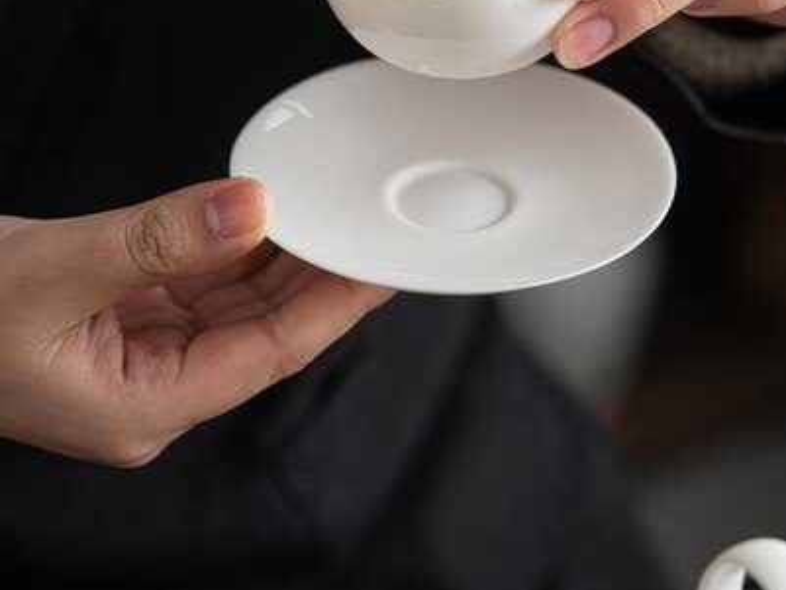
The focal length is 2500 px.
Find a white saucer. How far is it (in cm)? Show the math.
Pixel: (455, 175)
Opposite edges: (232, 167), (671, 183)
Apparent size = √((671 - 232)² + (183 - 167)²) = 439 px
Physical size ≈ 11.7 cm
Depth = focal length × physical size / apparent size = 2500 × 11.7 / 439 = 66.6 cm
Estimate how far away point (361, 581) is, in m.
0.780
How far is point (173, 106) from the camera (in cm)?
79.9
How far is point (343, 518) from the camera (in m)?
0.779
